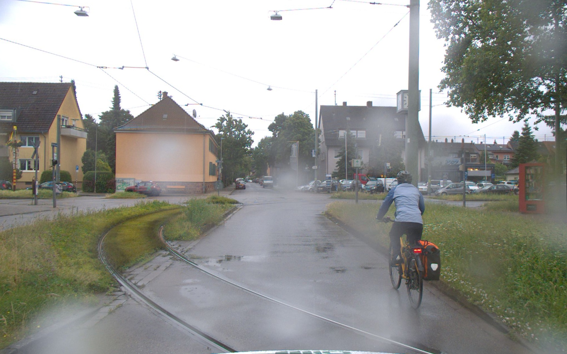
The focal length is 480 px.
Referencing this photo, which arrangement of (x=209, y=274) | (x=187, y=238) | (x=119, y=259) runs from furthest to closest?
(x=187, y=238) > (x=119, y=259) > (x=209, y=274)

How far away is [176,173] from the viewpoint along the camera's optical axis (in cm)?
5416

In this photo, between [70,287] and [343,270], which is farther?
[343,270]

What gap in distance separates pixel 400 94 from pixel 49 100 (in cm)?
5401

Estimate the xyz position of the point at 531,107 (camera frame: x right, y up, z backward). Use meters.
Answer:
(12.83, 3.34, -25.12)

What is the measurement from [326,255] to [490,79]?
55.6 ft

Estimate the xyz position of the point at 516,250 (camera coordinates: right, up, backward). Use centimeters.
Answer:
(343, -110, -717)

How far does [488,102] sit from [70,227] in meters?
20.7

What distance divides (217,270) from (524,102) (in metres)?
21.3

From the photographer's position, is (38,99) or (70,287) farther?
(38,99)

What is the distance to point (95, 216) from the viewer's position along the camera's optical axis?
55.5ft

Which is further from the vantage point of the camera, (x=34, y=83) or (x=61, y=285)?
(x=34, y=83)

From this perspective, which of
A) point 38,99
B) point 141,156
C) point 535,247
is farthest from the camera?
point 38,99

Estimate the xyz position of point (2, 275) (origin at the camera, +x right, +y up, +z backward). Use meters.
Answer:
(-3.22, -1.09, -5.36)

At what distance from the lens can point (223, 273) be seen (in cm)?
776

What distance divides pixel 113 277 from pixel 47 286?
160 centimetres

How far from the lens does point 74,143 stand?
64132 mm

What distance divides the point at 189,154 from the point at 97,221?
39.8 m

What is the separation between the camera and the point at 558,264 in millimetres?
6190

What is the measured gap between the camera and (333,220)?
65.3ft

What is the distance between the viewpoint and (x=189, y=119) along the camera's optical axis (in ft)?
182

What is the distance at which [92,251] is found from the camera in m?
9.52

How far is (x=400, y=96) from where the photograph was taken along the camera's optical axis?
19205 mm
